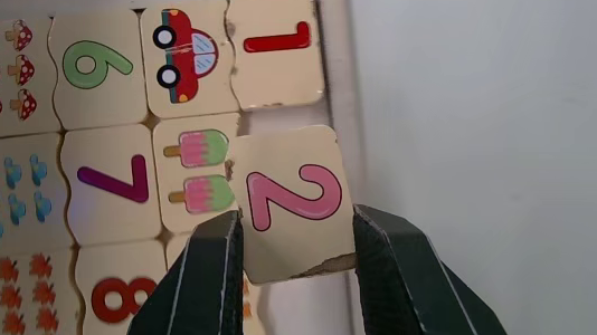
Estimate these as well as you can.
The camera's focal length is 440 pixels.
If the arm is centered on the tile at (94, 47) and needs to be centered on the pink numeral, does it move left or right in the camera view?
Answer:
right
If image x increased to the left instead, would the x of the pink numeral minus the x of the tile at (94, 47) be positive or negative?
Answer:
negative
